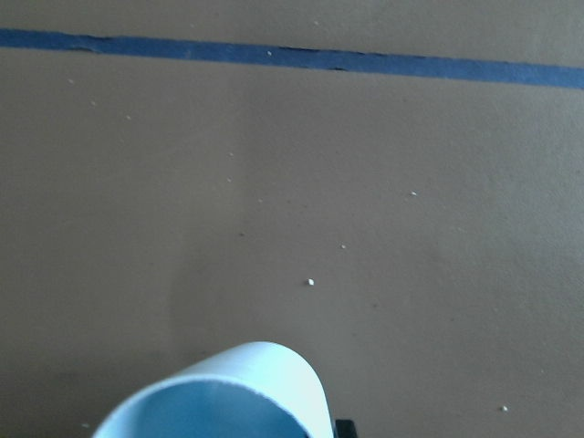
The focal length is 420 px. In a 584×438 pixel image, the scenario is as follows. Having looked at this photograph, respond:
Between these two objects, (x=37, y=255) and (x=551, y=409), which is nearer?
(x=551, y=409)

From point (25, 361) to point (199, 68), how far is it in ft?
0.571

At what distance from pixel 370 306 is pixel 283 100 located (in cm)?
10.9

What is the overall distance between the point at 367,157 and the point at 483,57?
0.073 m

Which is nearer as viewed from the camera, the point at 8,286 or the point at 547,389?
the point at 547,389

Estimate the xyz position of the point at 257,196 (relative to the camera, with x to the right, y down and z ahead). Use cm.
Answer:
(-1.8, -1.0, 20.9)

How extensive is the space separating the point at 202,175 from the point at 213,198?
0.013m

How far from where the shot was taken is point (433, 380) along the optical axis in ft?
0.655

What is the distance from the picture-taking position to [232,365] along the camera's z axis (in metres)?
0.185

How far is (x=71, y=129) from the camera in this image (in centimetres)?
21.8

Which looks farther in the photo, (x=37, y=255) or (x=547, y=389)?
(x=37, y=255)

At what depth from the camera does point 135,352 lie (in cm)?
21.1

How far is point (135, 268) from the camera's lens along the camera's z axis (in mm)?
213

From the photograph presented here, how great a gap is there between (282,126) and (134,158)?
0.253ft

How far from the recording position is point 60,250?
8.51 inches

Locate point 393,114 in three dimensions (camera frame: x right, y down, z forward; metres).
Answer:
(0.049, -0.050, 0.206)

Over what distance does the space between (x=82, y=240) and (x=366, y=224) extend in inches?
5.65

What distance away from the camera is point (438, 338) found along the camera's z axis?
0.200 meters

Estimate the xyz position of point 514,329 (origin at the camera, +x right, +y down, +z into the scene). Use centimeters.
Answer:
(10.4, 5.3, 19.8)

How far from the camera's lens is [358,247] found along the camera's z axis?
0.205 metres

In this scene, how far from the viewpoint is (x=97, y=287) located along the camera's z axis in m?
0.214
